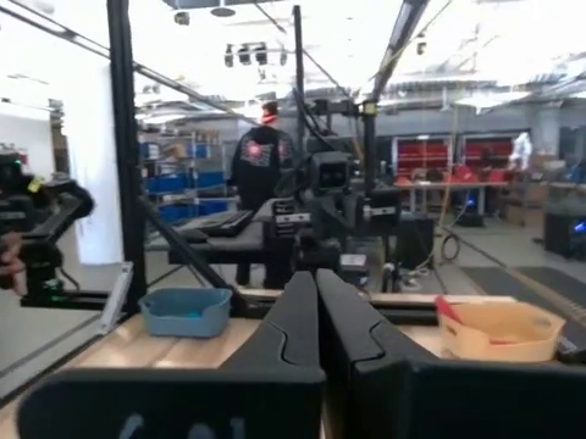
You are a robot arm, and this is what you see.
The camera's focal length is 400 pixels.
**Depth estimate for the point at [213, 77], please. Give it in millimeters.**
4703 mm

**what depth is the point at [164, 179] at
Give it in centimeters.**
473.7 cm

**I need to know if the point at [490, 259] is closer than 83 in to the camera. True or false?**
false

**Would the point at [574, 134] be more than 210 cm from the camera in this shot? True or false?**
true

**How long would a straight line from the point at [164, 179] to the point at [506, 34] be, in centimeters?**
429.0 cm

